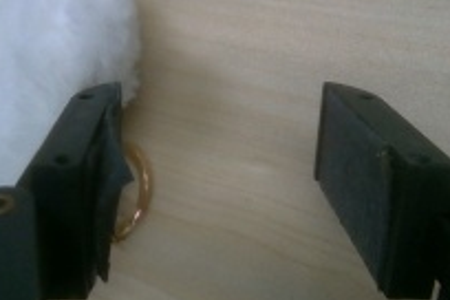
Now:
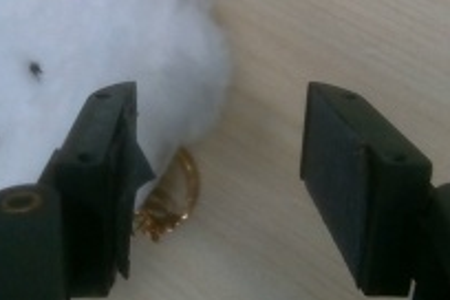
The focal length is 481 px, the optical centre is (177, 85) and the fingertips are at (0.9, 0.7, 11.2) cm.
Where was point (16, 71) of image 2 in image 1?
out of view
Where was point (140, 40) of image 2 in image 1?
[59, 16]
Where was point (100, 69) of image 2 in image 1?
[27, 60]
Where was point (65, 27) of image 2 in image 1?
out of view
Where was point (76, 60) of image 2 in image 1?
[6, 55]
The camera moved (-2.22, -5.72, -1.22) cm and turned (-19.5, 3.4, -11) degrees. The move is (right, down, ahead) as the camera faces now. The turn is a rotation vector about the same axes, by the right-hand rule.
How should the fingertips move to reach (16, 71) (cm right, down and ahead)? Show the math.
In image 1: out of view, so can't triangulate
Depth by eye ≈ 14.7 cm
Right of the camera = (x - centre x) · depth / focal length = (16 - 177) · 14.7 / 481 = -4.9 cm
Down from the camera = (y - centre y) · depth / focal length = (71 - 85) · 14.7 / 481 = -0.4 cm
Offset = (right, down, depth) - fingertips = (-4.9, -0.4, 14.7) - (0.9, 0.7, 11.2) = (-5.8, -1.1, 3.5) cm
Between the fingers? no
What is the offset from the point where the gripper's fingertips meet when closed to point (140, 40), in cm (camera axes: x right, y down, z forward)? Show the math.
In image 1: (59, 16)
Lens distortion: small
With the camera's turn undone = (59, 16) rotated by (19.5, -3.4, 11) degrees = (46, -198)
Shift in y = -198 - 40 = -238 px
Pixels from centre = -198 - 85 = -283 px
Depth = (focal length · move down - pixels from centre · move ahead) / shift = (481 · (-5.72) - (-283) · (-1.22)) / (-238) = (-2751.32 - 345.26) / (-238) = -3096.58 / (-238) = 13.0 cm
Right of the camera = (x - centre x) · depth / focal length = (140 - 177) · 13.0 / 481 = -1.0 cm
Down from the camera = (y - centre y) · depth / focal length = (40 - 85) · 13.0 / 481 = -1.2 cm
Offset = (right, down, depth) - fingertips = (-1.0, -1.2, 13.0) - (0.9, 0.7, 11.2) = (-1.9, -1.9, 1.8) cm
Between the fingers? no
